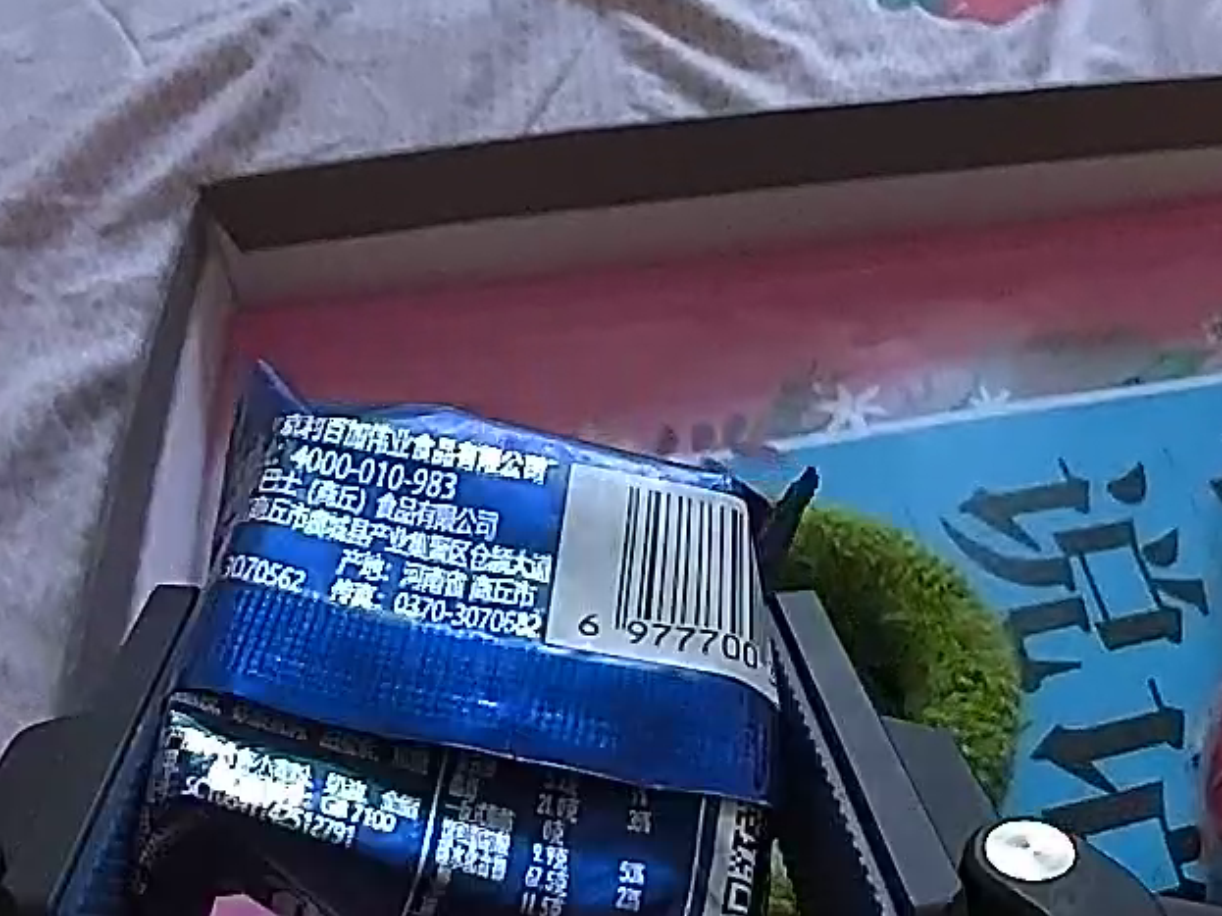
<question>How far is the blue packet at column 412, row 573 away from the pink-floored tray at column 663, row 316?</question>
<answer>Best guess: 13.1 cm.</answer>
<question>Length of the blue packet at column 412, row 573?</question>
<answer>Looks like 4.9 cm.</answer>
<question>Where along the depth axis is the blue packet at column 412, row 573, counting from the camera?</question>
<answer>Close to 10.1 cm.</answer>
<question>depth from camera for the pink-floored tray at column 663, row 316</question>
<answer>22.5 cm.</answer>
